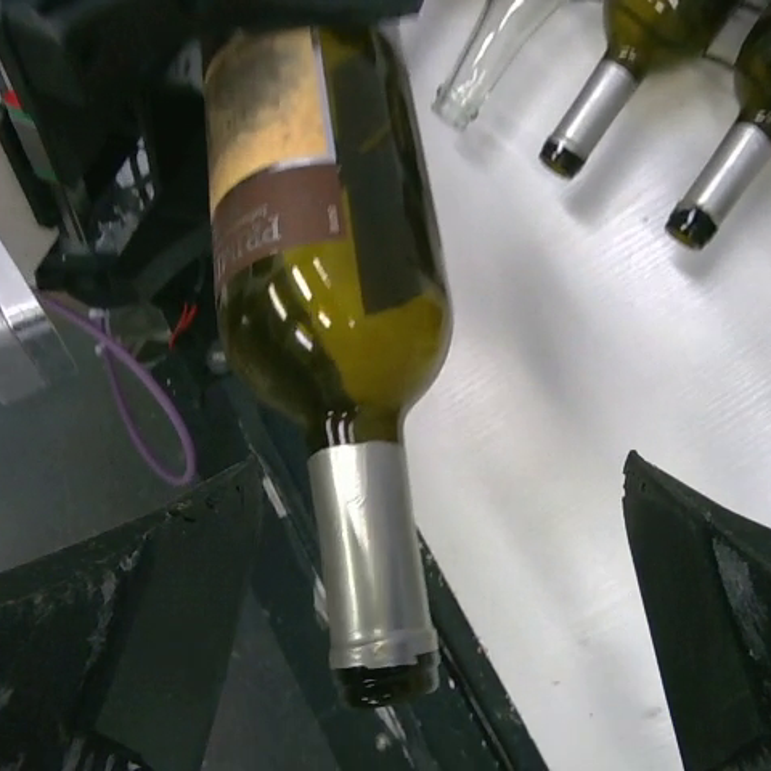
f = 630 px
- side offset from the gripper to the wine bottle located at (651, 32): Right: 0.117 m
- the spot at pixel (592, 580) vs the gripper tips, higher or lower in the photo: Lower
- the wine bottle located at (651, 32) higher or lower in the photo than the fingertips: Higher
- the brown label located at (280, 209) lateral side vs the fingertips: Left
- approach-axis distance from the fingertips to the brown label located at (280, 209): 0.071 m
